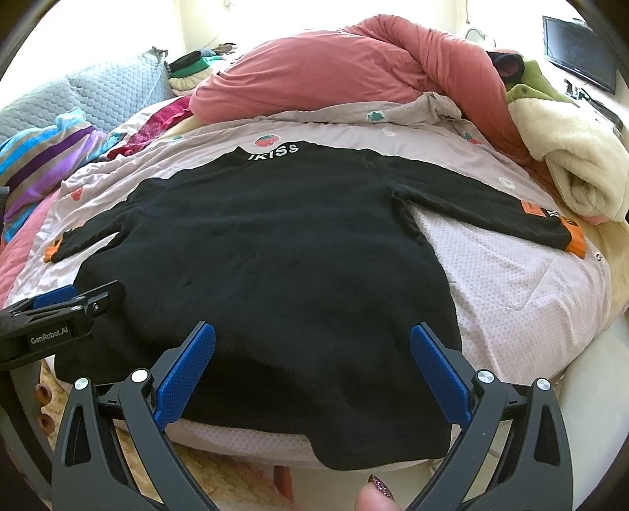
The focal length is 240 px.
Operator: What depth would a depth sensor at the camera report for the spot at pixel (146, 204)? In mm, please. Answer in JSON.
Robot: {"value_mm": 330}
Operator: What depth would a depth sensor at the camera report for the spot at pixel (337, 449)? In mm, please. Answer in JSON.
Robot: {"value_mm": 115}
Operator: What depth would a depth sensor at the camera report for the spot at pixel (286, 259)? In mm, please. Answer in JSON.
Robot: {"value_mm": 223}
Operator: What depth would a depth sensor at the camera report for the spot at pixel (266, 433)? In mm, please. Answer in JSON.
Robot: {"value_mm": 135}
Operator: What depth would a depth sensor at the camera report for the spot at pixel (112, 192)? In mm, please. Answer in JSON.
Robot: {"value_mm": 405}
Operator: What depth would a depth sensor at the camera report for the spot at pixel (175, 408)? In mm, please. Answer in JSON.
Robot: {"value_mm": 64}
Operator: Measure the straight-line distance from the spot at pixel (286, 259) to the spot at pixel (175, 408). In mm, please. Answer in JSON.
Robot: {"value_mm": 169}
